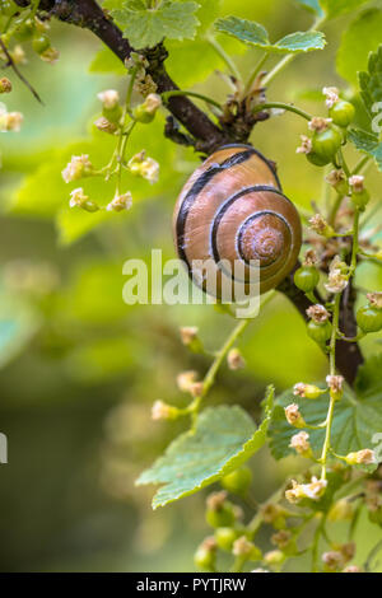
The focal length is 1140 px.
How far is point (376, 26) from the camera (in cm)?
19.4
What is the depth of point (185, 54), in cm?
18.8
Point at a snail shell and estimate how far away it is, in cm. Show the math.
Location: (237, 219)
Edges: (209, 157), (269, 289)
Size in the image = √((269 - 209)² + (289 - 157)²) = 145 px
Real size ≈ 2.1 cm
Distance = focal length × real size / size in the image = 1140 × 2.1 / 145 = 16.5 cm
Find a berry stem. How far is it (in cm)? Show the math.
Location: (331, 392)
Edges: (324, 479), (338, 293)
Size in the image = √((338 - 324)² + (479 - 293)²) = 187 px
Real size ≈ 2.6 cm
Distance = focal length × real size / size in the image = 1140 × 2.6 / 187 = 15.9 cm
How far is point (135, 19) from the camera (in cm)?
15.4
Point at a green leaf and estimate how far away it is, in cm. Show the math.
Location: (206, 452)
Edges: (153, 499), (271, 405)
Size in the image = √((271 - 153)² + (499 - 405)²) = 151 px
Real size ≈ 2.6 cm
Distance = focal length × real size / size in the image = 1140 × 2.6 / 151 = 19.6 cm
